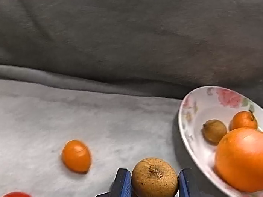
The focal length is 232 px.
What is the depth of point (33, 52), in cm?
22.2
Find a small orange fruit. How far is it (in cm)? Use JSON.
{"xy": [76, 156], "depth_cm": 18.4}
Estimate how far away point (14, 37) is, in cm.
20.0
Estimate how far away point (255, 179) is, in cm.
20.2
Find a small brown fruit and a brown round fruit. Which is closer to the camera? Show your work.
Small brown fruit: pixel (213, 131), depth: about 26.3 cm
Brown round fruit: pixel (155, 180), depth: about 11.9 cm
Comparison: 11.9 < 26.3
Closer to the camera: brown round fruit
